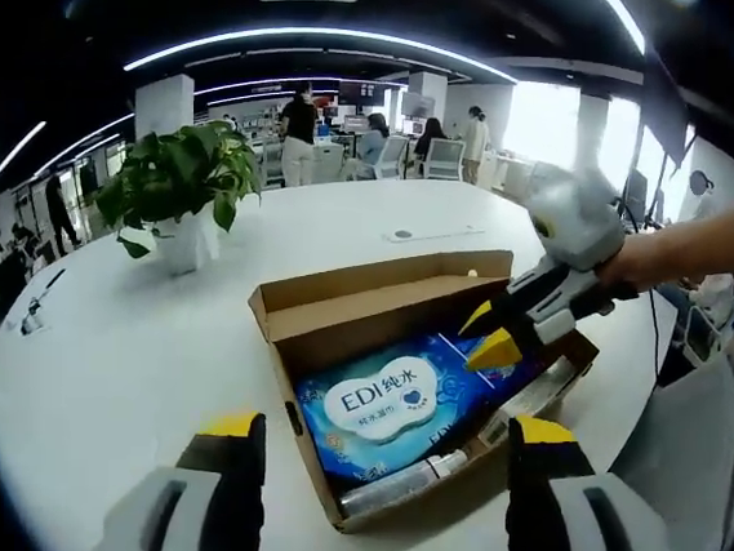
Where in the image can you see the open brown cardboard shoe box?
(350, 311)

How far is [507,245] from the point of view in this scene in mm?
623

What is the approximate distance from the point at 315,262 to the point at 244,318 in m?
0.18

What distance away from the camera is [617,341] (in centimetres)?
32.4

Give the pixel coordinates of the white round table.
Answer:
[118, 343]

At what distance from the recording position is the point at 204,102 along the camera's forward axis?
14.796 feet

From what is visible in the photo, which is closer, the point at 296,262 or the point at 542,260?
the point at 542,260

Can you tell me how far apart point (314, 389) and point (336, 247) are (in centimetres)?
37.4

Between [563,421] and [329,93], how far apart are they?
23.027 feet

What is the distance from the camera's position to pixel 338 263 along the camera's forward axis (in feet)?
1.68

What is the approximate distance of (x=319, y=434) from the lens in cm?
19.4

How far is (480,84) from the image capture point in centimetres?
447.4

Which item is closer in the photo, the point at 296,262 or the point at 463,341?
the point at 463,341

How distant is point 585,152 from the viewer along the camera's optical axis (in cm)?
301.4

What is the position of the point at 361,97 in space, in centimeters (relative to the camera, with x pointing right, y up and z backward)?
(-10.3, 212.0, -273.7)

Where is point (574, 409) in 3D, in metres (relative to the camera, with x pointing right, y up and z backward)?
(0.253, -0.162, -0.231)

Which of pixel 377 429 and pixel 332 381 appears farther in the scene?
pixel 332 381

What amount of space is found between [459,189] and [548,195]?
1044mm

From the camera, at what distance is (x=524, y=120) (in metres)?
3.86
